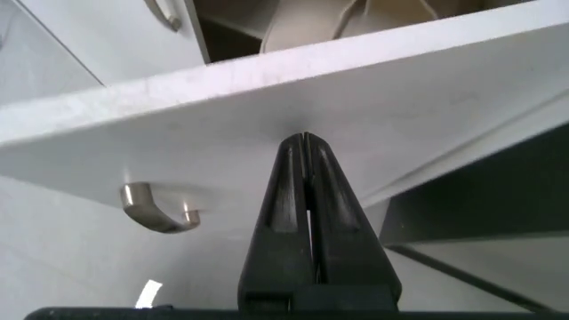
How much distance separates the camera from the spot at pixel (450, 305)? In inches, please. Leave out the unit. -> 33.5
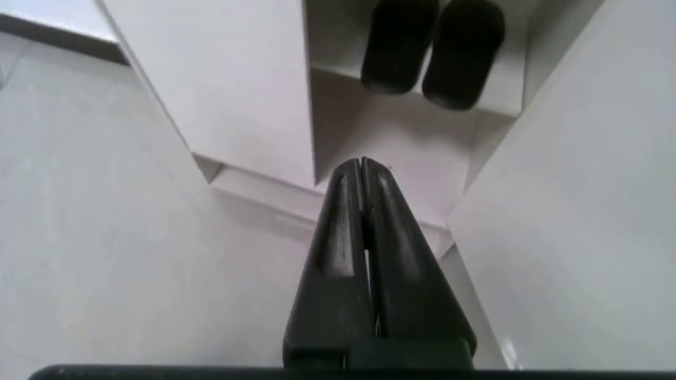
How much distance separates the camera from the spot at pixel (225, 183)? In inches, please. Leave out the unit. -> 32.6
